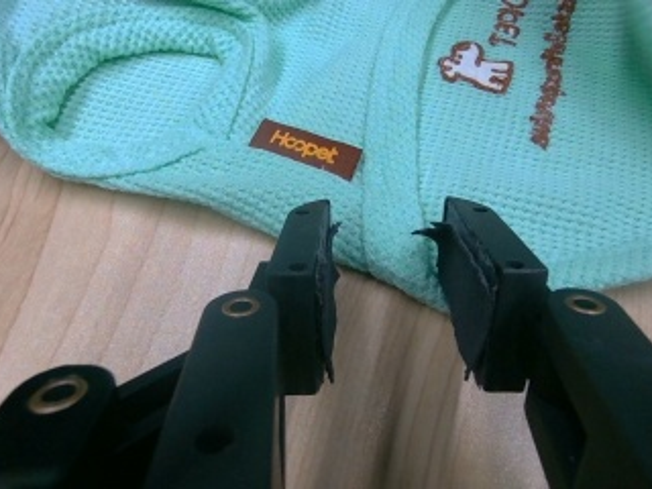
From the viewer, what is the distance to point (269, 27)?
14.8cm

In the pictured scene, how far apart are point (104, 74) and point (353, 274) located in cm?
10.4

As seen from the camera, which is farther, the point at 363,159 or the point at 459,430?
the point at 363,159

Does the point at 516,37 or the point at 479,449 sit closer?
the point at 479,449

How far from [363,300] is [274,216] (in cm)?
3.0

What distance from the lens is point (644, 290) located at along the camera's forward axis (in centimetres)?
9.8

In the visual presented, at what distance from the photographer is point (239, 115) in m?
0.132

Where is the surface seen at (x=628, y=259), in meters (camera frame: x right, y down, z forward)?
(0.070, 0.004, 0.096)

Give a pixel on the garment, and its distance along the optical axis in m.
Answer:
[536, 123], 0.123 m

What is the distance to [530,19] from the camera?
5.81 inches

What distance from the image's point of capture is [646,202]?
0.106 meters

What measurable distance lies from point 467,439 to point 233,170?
0.088m

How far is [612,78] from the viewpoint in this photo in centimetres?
13.1

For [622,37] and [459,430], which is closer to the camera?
[459,430]

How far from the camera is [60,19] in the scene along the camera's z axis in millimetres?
139

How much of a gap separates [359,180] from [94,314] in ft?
0.239

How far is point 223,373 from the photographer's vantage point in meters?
0.051

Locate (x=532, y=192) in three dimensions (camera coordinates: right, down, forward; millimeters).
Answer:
(53, -13, 110)
